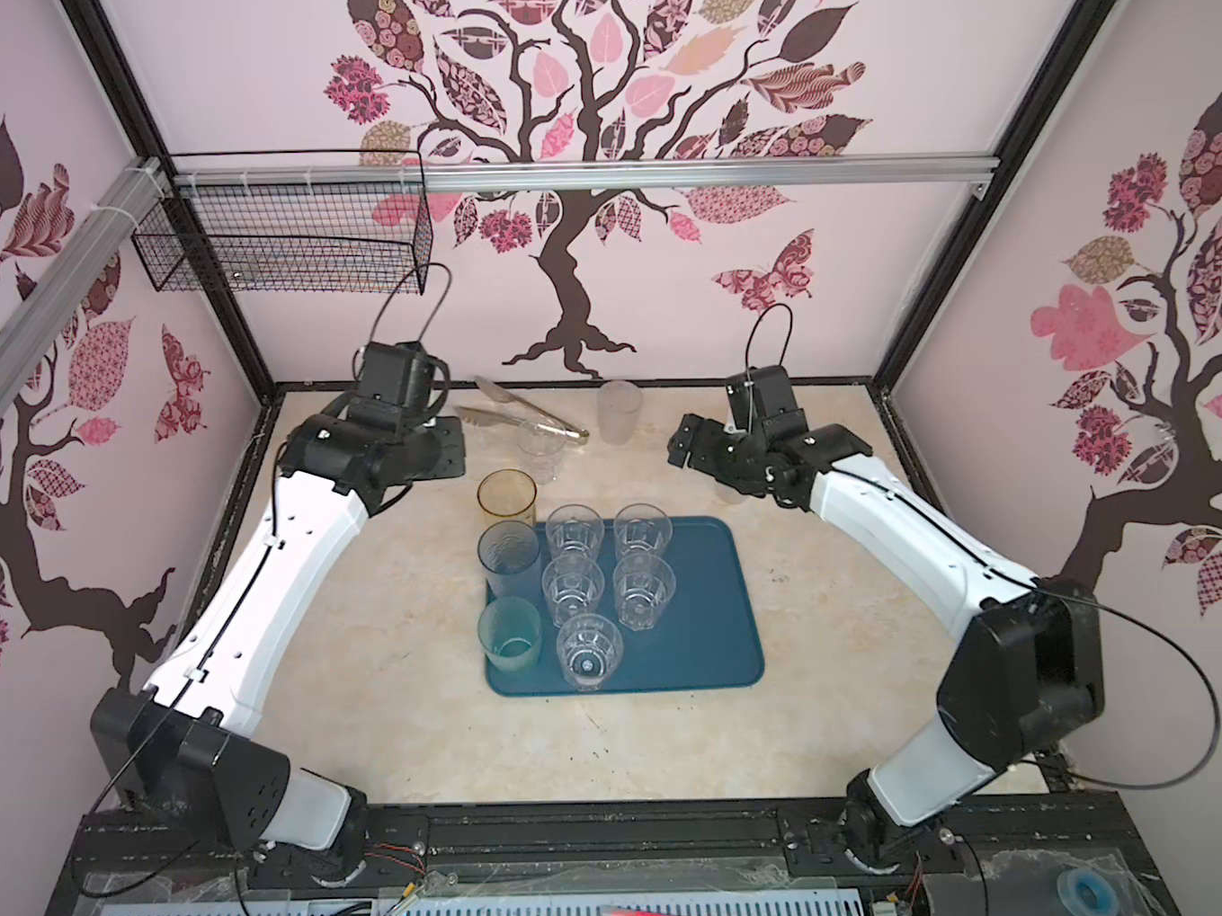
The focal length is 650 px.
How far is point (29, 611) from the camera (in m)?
0.705
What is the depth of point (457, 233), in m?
1.039
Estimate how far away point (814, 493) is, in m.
0.609
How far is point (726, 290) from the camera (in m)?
1.143
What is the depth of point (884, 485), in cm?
56.7
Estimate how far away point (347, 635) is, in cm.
92.7
